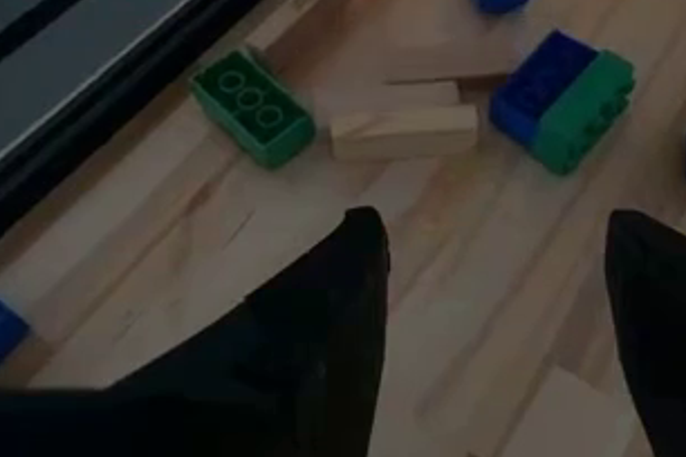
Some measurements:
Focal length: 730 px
Operator: If you subtract the horizontal image position of the teal brick seen at [592, 104] from that of the green brick seen at [247, 104], measured from the left edge, is the result positive?
Robot: no
Operator: In the camera image, the green brick seen at [247, 104] is present on which side of the teal brick seen at [592, 104]: right or left?
Robot: left
